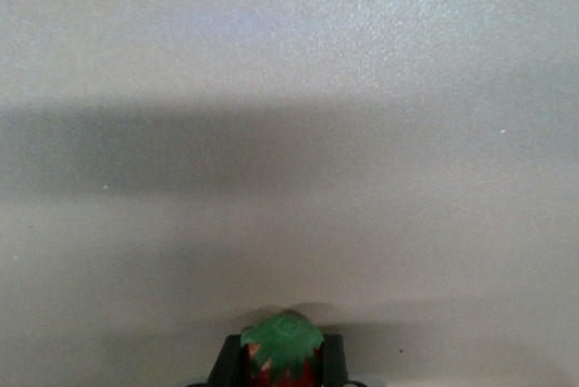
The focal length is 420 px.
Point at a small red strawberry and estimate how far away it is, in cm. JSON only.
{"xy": [281, 369], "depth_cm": 13.7}
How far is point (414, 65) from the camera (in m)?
0.13
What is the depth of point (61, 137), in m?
0.14
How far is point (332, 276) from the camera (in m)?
0.15
